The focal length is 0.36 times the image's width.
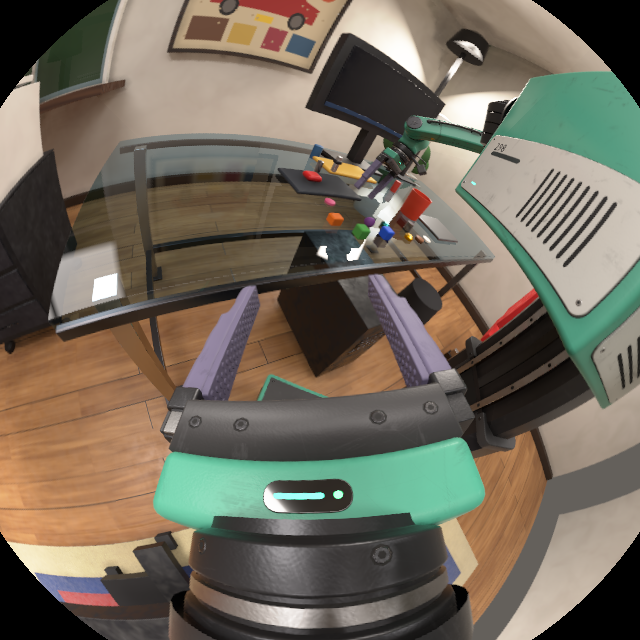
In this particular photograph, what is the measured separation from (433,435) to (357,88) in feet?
3.552

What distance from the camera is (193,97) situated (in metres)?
1.012

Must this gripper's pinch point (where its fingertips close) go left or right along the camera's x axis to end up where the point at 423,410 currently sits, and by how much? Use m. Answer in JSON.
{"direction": "right", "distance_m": 0.033}

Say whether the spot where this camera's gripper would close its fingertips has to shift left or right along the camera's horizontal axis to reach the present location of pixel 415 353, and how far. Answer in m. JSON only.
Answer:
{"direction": "right", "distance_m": 0.045}

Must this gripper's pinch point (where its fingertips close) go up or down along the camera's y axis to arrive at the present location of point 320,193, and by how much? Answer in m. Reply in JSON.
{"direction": "up", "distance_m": 0.329}

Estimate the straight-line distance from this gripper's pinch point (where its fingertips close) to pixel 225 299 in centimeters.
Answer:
25.6

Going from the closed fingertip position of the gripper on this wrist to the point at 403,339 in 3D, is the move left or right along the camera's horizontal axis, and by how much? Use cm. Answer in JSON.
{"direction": "right", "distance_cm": 4.2}

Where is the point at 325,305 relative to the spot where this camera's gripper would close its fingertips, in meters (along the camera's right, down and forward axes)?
(0.028, -0.037, 0.768)

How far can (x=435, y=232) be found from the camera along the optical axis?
0.798 meters

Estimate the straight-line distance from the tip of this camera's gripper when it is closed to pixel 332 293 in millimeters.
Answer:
719

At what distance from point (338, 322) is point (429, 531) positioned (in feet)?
2.834

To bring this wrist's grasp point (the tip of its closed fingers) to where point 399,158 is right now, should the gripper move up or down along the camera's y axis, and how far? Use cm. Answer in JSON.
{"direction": "up", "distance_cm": 40.9}

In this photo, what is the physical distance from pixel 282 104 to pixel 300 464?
7.996 feet

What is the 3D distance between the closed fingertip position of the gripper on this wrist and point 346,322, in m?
0.691

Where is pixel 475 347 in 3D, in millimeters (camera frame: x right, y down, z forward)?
(263, 46, 328)

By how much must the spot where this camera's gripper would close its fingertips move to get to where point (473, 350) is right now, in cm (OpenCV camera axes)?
(25.9, 7.2, 15.6)

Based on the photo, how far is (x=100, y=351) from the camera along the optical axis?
761 mm

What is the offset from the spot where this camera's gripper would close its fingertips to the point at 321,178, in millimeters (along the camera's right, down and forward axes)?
(10, -394, 426)

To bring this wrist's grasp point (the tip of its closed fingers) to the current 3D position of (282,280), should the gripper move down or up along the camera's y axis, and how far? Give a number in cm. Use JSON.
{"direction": "up", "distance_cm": 4.9}

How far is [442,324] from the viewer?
6.196 ft
